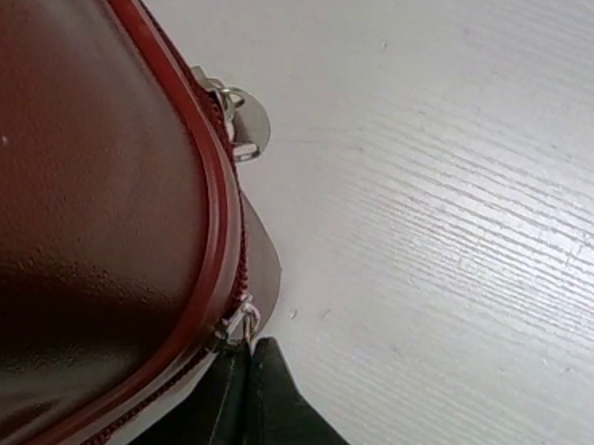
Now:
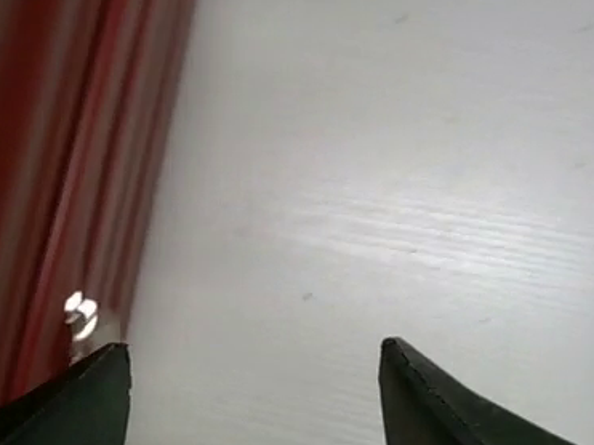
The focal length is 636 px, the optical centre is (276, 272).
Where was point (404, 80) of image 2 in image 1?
out of view
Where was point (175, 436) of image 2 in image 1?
out of view
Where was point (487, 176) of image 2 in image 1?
out of view
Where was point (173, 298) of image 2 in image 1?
hidden
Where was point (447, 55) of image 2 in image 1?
out of view
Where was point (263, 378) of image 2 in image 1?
out of view
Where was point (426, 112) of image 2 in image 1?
out of view
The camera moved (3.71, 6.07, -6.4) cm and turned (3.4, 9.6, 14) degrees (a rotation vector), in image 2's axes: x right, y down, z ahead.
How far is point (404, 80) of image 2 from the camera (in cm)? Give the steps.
Same point in image 1: out of view, so can't triangulate
Estimated depth ≈ 32.5 cm
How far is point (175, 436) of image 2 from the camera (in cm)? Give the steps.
Same point in image 1: out of view, so can't triangulate
Estimated depth ≈ 30.3 cm
